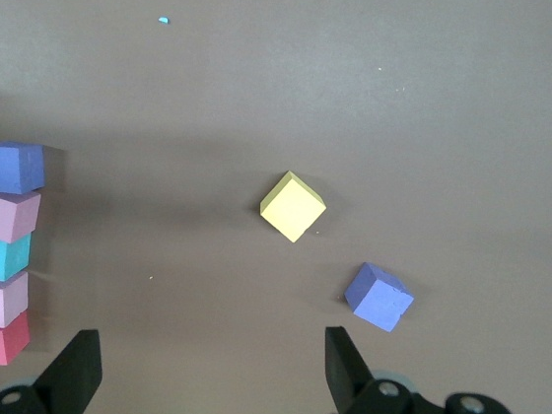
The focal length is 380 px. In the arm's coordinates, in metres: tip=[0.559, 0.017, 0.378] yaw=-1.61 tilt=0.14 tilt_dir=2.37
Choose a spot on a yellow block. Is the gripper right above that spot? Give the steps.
Yellow block: pixel (292, 206)
Going straight down, the gripper lands at: (253, 176)
Error right in the image ≈ 0.051 m
Error up in the image ≈ -0.028 m
Image right, in the arm's axes = (cos(yaw), sin(yaw)) = (cos(-1.61), sin(-1.61)) = (-0.039, -0.999)
Image up, in the arm's axes = (-sin(yaw), cos(yaw)) = (0.999, -0.039)
Move = error right × image right + error up × image up = 0.051 × (-0.039, -0.999) + (-0.028) × (0.999, -0.039) = (-0.030, -0.050) m
Goal = tip + move = (0.559, 0.017) + (-0.030, -0.050) = (0.529, -0.033) m
Length of the move = √((-0.030)² + (-0.050)²) = 0.058 m
Lined up (within 0.02 m)? 0.058 ≥ 0.02, so no
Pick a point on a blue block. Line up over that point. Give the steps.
Blue block: pixel (10, 165)
Going straight down, the gripper lands at: (253, 176)
Error right in the image ≈ -0.314 m
Error up in the image ≈ 0.028 m
Image right, in the arm's axes = (cos(yaw), sin(yaw)) = (cos(-1.61), sin(-1.61)) = (-0.039, -0.999)
Image up, in the arm's axes = (-sin(yaw), cos(yaw)) = (0.999, -0.039)
Move = error right × image right + error up × image up = -0.314 × (-0.039, -0.999) + 0.028 × (0.999, -0.039) = (0.040, 0.313) m
Goal = tip + move = (0.559, 0.017) + (0.040, 0.313) = (0.599, 0.330) m
Length of the move = √(0.040² + 0.313²) = 0.316 m
Already lined up (within 0.02 m)? 0.316 ≥ 0.02, so no
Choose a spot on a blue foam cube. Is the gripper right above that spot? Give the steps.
Blue foam cube: pixel (378, 296)
Going straight down, the gripper lands at: (253, 176)
Error right in the image ≈ 0.167 m
Error up in the image ≈ -0.151 m
Image right, in the arm's axes = (cos(yaw), sin(yaw)) = (cos(-1.61), sin(-1.61)) = (-0.039, -0.999)
Image up, in the arm's axes = (-sin(yaw), cos(yaw)) = (0.999, -0.039)
Move = error right × image right + error up × image up = 0.167 × (-0.039, -0.999) + (-0.151) × (0.999, -0.039) = (-0.157, -0.161) m
Goal = tip + move = (0.559, 0.017) + (-0.157, -0.161) = (0.402, -0.144) m
Length of the move = √((-0.157)² + (-0.161)²) = 0.225 m
Lined up (within 0.02 m)? 0.225 ≥ 0.02, so no
